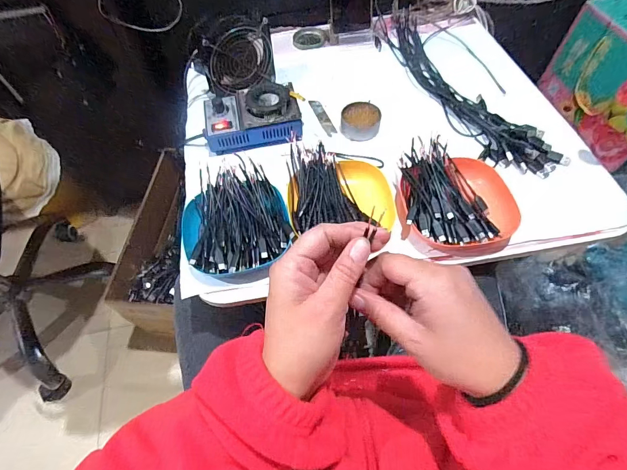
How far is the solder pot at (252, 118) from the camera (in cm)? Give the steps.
Edges: (202, 131), (301, 112)
Real span ≈ 16.1 cm
Span in pixels = sqrt((301 - 202)^2 + (131 - 112)^2) = 101 px
Focal length ≈ 360 px
Distance = focal length * real span / span in pixels = 360 * 16.1 / 101 = 57.4 cm
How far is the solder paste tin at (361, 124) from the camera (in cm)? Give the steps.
Edges: (340, 119), (381, 119)
Real span ≈ 6.6 cm
Span in pixels = 381 - 340 = 41 px
Distance = focal length * real span / span in pixels = 360 * 6.6 / 41 = 58.0 cm
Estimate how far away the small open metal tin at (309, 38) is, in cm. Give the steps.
Edges: (292, 37), (327, 37)
Real span ≈ 7.1 cm
Span in pixels = 327 - 292 = 35 px
Distance = focal length * real span / span in pixels = 360 * 7.1 / 35 = 73.0 cm
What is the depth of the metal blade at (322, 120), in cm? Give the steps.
Edges: (311, 100), (332, 136)
Real span ≈ 7.1 cm
Span in pixels = sqrt((332 - 311)^2 + (136 - 100)^2) = 42 px
Distance = focal length * real span / span in pixels = 360 * 7.1 / 42 = 60.9 cm
